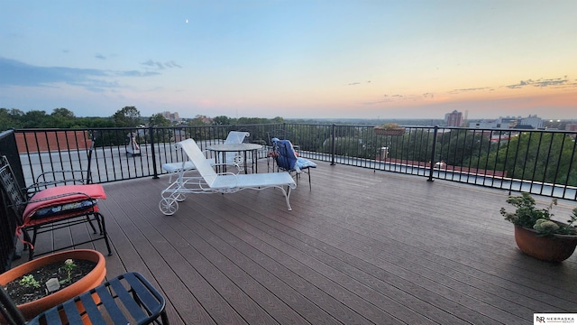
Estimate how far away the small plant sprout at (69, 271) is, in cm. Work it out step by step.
Endpoints: (72, 259), (63, 281)
Physical size: about 14.2 cm
Size in the image = sqrt((72 - 63)^2 + (281 - 259)^2) = 24 px
Focal length: about 230 px
Distance = focal length * physical size / size in the image = 230 * 14.2 / 24 = 136.1 cm
